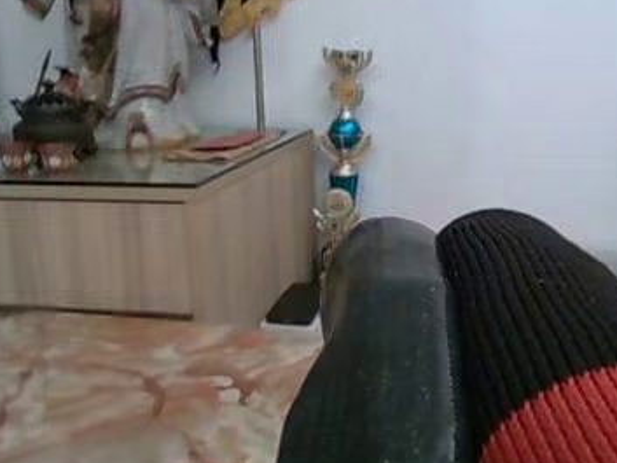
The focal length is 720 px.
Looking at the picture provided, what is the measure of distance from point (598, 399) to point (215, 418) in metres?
0.60

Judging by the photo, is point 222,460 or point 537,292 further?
point 222,460

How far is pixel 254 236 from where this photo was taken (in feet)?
3.60

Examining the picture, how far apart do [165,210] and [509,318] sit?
861 millimetres

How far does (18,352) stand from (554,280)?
832 millimetres

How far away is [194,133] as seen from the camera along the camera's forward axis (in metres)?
1.28

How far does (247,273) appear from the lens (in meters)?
1.07

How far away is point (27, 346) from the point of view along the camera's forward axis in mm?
839

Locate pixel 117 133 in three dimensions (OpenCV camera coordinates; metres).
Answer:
(-0.302, -0.158, 1.172)

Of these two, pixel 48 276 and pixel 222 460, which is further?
pixel 48 276

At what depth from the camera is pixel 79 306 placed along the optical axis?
966 millimetres

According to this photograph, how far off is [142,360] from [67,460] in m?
0.19

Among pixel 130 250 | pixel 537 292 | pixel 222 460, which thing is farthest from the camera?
pixel 130 250

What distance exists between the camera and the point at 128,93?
3.776 feet

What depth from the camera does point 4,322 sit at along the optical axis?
91.8cm

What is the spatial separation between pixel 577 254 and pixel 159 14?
3.737ft

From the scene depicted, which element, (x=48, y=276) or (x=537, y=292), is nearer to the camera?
(x=537, y=292)

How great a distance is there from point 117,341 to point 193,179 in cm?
22.4

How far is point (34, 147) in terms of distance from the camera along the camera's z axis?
39.20 inches

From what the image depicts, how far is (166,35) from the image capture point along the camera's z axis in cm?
115.0

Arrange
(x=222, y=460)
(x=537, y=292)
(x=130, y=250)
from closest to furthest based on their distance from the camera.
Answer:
(x=537, y=292) < (x=222, y=460) < (x=130, y=250)

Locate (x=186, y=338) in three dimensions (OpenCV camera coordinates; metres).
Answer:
(-0.138, 0.121, 0.836)

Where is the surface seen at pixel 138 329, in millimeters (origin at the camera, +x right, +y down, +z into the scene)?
(-199, 116, 876)
